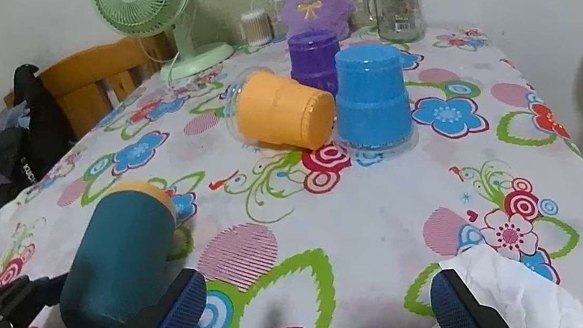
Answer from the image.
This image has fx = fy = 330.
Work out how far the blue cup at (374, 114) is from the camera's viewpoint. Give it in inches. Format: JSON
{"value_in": 9.7}
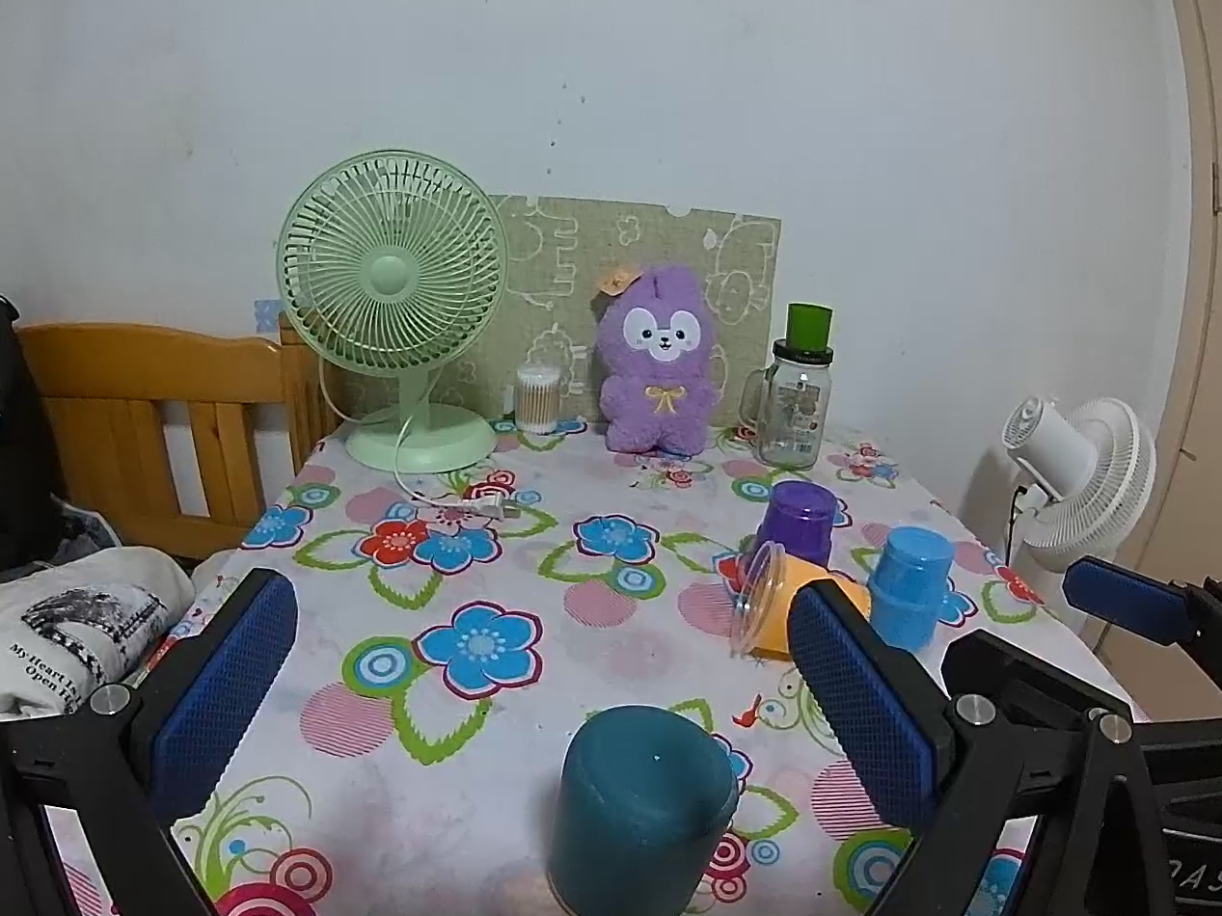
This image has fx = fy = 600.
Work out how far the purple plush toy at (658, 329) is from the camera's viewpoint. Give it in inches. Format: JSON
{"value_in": 26.5}
